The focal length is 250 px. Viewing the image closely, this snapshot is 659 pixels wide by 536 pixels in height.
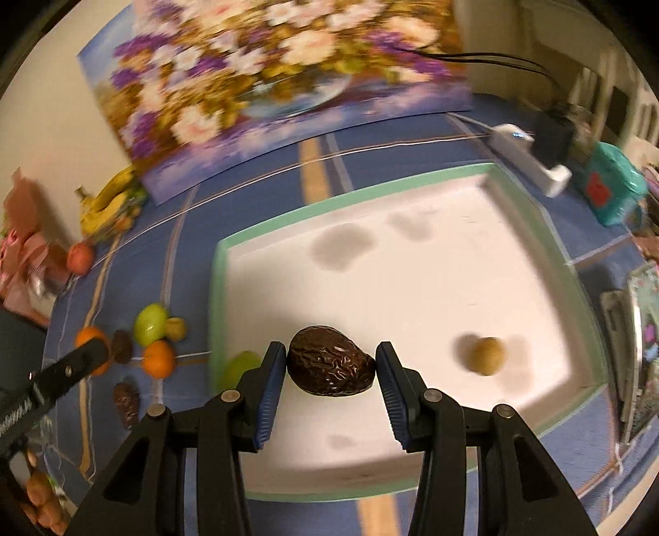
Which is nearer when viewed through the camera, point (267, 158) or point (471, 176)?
point (471, 176)

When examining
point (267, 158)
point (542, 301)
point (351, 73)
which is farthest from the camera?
point (267, 158)

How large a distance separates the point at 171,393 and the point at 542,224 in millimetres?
380

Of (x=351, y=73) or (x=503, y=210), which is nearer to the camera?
(x=503, y=210)

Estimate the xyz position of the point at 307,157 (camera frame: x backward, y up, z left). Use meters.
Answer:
(-0.308, 0.168, 0.027)

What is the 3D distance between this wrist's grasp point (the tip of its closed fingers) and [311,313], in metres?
0.078

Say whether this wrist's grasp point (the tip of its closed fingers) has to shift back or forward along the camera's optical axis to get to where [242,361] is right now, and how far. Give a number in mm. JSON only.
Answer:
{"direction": "forward", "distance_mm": 40}

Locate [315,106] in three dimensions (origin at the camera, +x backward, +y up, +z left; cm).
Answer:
(-30.0, 25.5, 1.8)

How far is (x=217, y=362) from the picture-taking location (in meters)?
0.180

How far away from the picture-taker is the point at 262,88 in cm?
27.0

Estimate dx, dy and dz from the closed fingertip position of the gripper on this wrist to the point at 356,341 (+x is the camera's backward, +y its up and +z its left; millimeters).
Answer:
(-56, -7, -20)

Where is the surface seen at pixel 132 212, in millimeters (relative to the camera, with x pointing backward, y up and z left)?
(-378, 142, 390)

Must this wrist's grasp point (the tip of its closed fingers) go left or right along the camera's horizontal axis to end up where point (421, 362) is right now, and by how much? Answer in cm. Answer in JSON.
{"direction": "right", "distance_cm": 6.6}

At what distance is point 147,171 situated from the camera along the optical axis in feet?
1.073

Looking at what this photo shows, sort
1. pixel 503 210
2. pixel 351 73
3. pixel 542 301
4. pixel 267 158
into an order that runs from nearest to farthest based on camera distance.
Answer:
pixel 542 301
pixel 503 210
pixel 351 73
pixel 267 158

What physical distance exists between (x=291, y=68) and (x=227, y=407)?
38.1cm

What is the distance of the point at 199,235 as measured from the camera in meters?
0.292

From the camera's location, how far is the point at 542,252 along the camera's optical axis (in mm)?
160

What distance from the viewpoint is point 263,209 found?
277 millimetres

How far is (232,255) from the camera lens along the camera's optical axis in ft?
0.799

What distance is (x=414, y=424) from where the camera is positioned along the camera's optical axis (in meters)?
0.065

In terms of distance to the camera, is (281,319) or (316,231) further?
(316,231)

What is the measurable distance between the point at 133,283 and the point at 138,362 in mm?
129

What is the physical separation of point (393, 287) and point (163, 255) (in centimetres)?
30.3

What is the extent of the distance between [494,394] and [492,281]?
9.0 cm

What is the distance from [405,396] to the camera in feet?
0.243

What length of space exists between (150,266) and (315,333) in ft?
1.033
